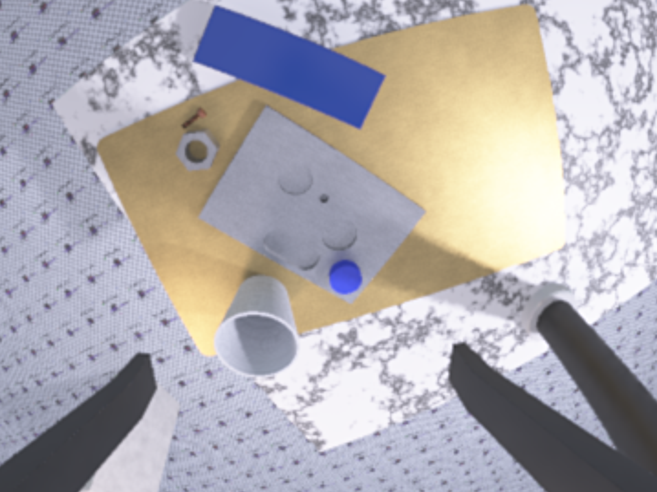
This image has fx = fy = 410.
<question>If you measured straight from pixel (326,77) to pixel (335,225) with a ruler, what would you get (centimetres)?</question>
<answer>16.5</answer>
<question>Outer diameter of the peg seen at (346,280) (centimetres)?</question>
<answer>3.7</answer>
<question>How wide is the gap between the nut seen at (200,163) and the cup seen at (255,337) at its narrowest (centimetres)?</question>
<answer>13.9</answer>
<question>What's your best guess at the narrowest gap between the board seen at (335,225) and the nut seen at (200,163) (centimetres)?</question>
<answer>1.6</answer>
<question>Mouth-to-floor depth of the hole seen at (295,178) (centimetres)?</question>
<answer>0.5</answer>
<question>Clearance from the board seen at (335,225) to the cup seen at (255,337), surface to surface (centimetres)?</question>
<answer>2.4</answer>
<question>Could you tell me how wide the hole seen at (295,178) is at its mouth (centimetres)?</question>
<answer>3.6</answer>
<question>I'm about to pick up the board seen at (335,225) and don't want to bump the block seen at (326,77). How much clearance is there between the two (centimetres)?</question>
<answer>1.6</answer>
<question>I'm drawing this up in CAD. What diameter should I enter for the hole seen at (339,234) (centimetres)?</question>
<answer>4.0</answer>
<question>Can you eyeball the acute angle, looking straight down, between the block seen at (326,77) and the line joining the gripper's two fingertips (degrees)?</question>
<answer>25</answer>
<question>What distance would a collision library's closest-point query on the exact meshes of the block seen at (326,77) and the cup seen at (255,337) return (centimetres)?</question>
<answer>19.6</answer>
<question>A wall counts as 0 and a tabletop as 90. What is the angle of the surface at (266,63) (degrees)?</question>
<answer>90</answer>
